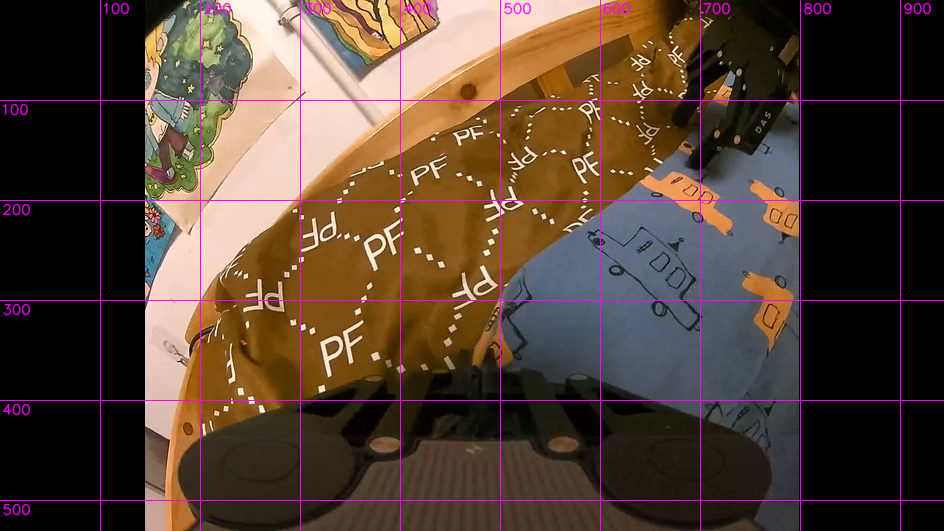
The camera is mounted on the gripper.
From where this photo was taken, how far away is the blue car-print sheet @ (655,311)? It's roughly 0.167 m from the lens.
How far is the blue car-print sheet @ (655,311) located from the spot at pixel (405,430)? It comes to 0.166 m.
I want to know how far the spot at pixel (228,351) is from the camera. That's 0.145 m.
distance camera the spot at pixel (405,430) Close to 0.065 m.
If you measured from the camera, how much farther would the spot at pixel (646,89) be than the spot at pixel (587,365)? Just about 0.111 m.
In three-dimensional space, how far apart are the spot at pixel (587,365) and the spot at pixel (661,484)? ~0.126 m
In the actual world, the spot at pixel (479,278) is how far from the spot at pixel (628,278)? ~0.101 m
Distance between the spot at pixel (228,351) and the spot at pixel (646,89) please It's about 0.487 m.
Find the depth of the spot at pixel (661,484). 0.040 m from the camera.
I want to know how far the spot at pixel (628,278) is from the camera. Maybe 0.181 m.
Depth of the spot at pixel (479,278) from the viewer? The depth is 0.207 m.
